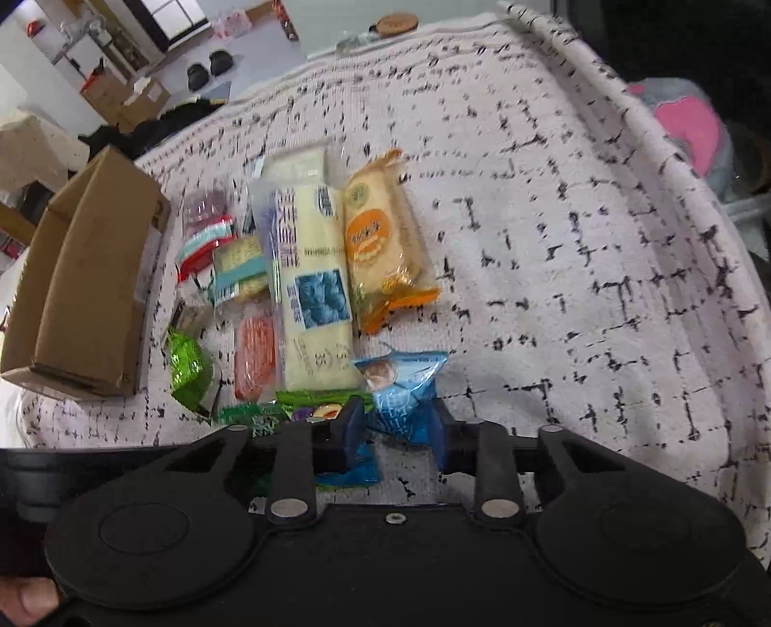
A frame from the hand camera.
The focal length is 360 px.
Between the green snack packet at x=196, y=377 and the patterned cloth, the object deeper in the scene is the green snack packet.
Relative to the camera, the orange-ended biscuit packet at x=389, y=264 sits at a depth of 18 centimetres.
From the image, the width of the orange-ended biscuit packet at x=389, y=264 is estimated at 4 centimetres.
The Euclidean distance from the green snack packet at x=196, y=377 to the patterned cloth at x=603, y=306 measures 23 centimetres.
